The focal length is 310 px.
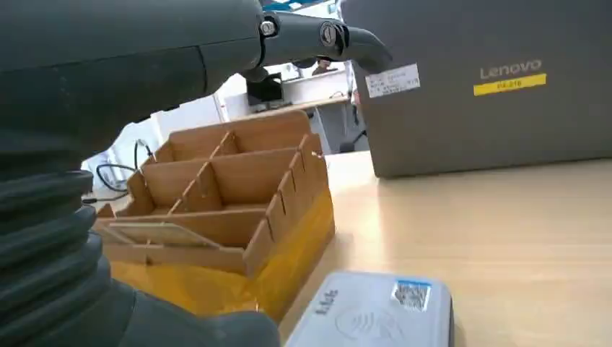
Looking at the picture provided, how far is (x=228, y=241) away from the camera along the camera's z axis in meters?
0.234

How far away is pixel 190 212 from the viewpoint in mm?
274

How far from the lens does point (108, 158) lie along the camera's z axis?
0.775m

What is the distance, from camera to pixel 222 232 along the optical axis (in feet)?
0.761

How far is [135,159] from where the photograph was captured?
0.744m

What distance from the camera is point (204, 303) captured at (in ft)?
0.737
